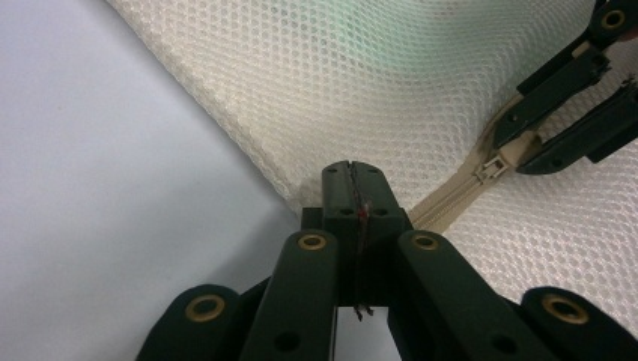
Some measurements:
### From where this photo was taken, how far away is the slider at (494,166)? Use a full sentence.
From the lens, the slider at (494,166) is about 0.139 meters away.

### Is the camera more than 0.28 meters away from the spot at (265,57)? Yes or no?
No

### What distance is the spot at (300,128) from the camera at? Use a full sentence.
The camera sees the spot at (300,128) at a depth of 0.131 meters.

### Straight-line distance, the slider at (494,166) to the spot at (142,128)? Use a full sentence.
Going straight from the slider at (494,166) to the spot at (142,128) covers 0.141 meters.

